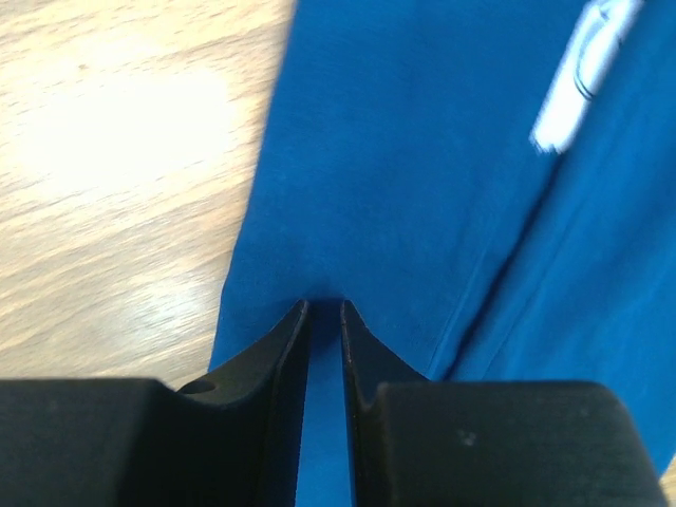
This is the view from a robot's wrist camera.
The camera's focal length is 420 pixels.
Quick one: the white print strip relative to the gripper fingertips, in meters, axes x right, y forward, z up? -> (0.094, -0.014, 0.097)
